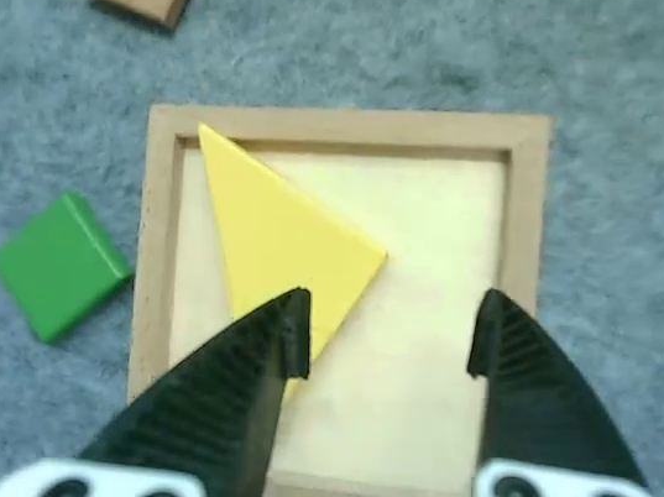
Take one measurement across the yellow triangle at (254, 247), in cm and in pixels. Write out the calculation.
Physical span ≈ 3.6 cm
Edge pixels: (228, 286), (296, 187)
Span in pixels = √((296 − 228)² + (286 − 187)²) = 120 px
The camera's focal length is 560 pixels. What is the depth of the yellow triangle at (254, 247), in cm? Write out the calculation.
Distance = focal length × physical span ÷ span in pixels = 560 × 3.6 ÷ 120 = 16.8 cm
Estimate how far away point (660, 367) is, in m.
0.157
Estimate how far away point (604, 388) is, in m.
0.159
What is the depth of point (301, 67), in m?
0.176
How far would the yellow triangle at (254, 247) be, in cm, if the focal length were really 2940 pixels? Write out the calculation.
Distance = focal length × physical span ÷ span in pixels = 2940 × 3.6 ÷ 120 = 88.2 cm
